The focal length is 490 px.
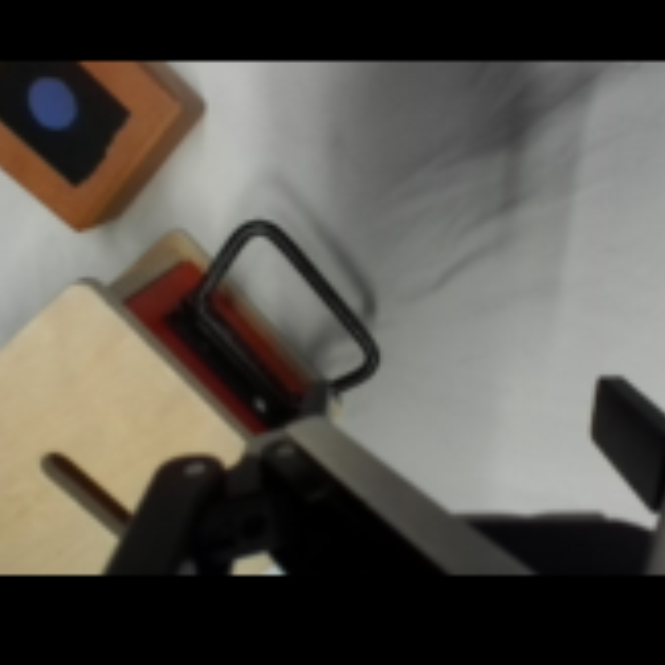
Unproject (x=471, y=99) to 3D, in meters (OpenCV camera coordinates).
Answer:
(0.074, -0.125, 0.258)

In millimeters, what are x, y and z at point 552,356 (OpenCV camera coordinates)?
(142, 16, 309)

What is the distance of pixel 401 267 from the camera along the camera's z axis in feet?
0.973

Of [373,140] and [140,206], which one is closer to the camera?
[373,140]

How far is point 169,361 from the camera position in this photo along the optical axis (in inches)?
8.45

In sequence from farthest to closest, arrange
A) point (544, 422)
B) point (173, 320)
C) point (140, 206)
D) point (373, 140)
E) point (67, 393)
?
point (544, 422)
point (140, 206)
point (373, 140)
point (173, 320)
point (67, 393)

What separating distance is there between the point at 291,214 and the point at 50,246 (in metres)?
0.150

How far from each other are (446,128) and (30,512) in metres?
0.284

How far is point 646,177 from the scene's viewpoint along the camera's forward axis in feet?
0.861

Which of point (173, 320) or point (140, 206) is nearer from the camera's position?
point (173, 320)

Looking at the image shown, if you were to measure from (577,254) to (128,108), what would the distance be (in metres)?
0.254

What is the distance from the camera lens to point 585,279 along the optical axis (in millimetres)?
288

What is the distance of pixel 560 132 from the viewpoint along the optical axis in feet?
0.849

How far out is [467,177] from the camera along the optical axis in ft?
0.895

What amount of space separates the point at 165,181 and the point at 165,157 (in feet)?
0.055

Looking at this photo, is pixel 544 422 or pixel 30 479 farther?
pixel 544 422

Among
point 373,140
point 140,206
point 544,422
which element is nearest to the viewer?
point 373,140

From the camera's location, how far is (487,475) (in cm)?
34.7

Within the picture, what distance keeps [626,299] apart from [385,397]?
162 millimetres

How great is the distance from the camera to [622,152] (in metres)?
0.259

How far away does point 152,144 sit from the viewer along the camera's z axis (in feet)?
0.821

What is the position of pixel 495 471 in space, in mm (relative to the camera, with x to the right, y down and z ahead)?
(116, 99, 345)

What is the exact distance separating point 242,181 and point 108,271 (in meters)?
0.104
